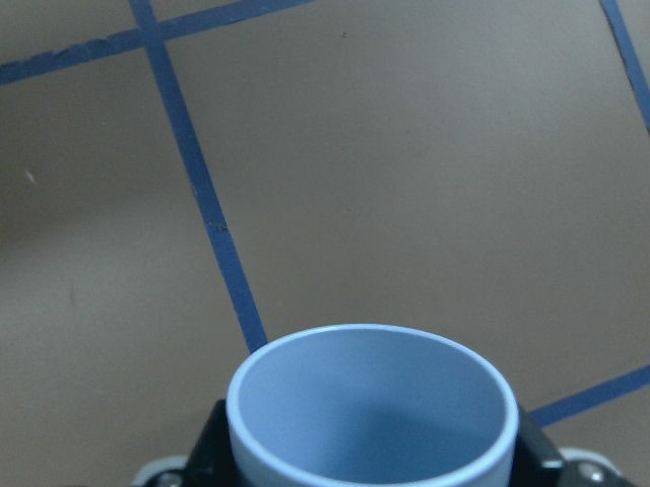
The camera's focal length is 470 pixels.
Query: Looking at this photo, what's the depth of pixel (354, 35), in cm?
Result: Estimated at 23 cm.
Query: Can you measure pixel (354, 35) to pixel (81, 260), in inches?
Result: Roughly 6 in in a straight line.
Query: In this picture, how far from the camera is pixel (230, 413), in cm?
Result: The depth is 14 cm.
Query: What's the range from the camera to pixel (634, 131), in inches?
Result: The camera is 10 in from pixel (634, 131).
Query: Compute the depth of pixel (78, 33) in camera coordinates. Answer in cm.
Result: I'd say 21 cm.
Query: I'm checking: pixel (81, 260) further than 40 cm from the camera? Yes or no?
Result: no
